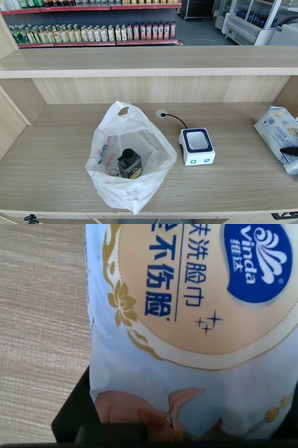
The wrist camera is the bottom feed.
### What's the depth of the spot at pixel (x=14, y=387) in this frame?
15.9 centimetres

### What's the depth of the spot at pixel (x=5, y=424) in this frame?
16.2 centimetres

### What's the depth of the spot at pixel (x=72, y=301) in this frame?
14.8 centimetres

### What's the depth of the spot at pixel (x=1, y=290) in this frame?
15.5 centimetres

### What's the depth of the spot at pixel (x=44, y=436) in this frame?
15.8 centimetres

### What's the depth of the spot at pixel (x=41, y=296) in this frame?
15.1 centimetres

